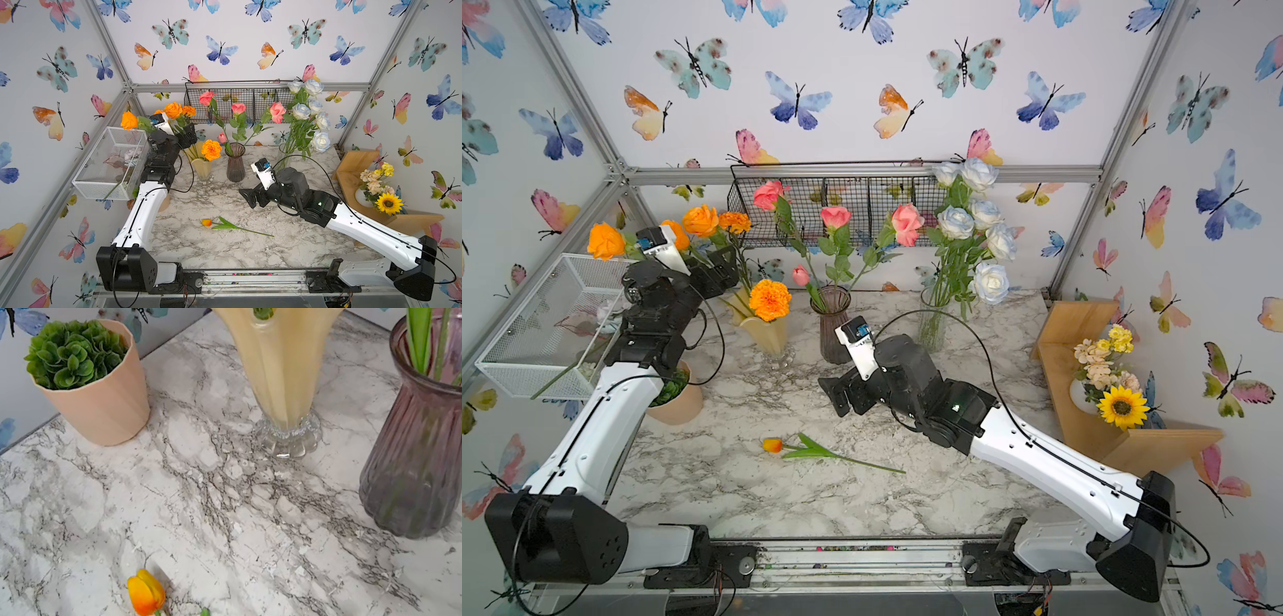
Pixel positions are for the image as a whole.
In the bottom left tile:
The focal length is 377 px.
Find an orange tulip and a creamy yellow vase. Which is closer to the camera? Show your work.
Orange tulip: pixel (147, 590), depth ≈ 38.6 cm
Creamy yellow vase: pixel (281, 346), depth ≈ 34.5 cm
Comparison: 34.5 < 38.6
Closer: creamy yellow vase
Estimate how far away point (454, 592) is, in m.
0.382
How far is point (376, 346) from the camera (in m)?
0.615
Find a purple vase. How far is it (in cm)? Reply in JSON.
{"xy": [427, 439], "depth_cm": 31.5}
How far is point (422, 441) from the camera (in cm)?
32.0
